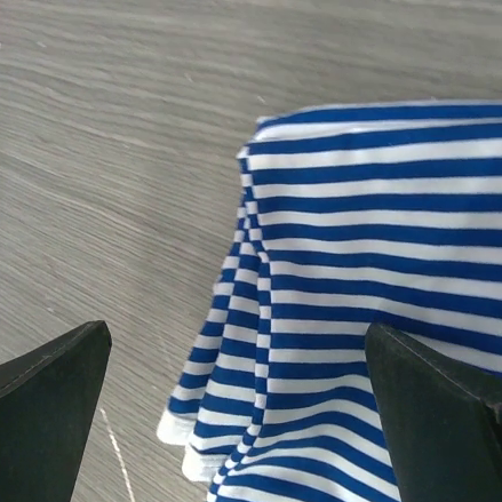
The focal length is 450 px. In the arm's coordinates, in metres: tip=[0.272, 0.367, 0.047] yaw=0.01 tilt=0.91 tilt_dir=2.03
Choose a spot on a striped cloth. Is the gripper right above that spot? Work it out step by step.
Striped cloth: pixel (397, 286)
Going straight down, the gripper lands at: (237, 332)
Offset right in the picture ≈ 0.050 m
Offset up in the picture ≈ 0.016 m
Picture right, in the arm's axes = (cos(yaw), sin(yaw)) = (cos(0.01), sin(0.01)) = (1.000, 0.010)
Picture up, in the arm's axes = (-sin(yaw), cos(yaw)) = (-0.010, 1.000)
Move = offset right × picture right + offset up × picture up = 0.050 × (1.000, 0.010) + 0.016 × (-0.010, 1.000) = (0.050, 0.017) m
Goal = tip + move = (0.272, 0.367) + (0.050, 0.017) = (0.322, 0.384) m
Length of the move = √(0.050² + 0.017²) = 0.053 m
Lined up (within 0.02 m)? 0.053 ≥ 0.02, so no
